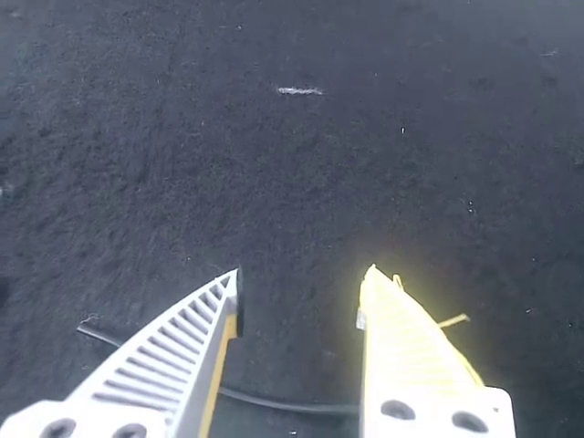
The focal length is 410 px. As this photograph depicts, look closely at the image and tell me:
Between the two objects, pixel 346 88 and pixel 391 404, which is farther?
pixel 346 88

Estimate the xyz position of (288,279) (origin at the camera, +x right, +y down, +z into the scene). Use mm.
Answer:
(4, 35, 216)

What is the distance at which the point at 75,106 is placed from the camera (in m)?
0.273

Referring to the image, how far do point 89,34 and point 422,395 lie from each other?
1.110 ft

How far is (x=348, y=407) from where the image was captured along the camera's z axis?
0.185 metres

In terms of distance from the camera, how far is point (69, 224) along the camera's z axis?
0.741 ft

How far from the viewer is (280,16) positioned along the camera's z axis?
336 millimetres

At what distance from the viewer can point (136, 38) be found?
313 millimetres

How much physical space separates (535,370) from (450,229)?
0.262 feet

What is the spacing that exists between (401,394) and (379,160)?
203mm

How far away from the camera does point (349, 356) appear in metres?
0.197

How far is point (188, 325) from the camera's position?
101 mm

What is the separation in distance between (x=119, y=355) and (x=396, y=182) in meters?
0.200

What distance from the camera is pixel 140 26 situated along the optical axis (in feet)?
1.052

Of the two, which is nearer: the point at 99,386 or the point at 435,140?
the point at 99,386

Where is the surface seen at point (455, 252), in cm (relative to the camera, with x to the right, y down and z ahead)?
(9.5, 2.2, 22.8)

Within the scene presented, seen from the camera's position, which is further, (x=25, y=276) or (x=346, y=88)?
(x=346, y=88)
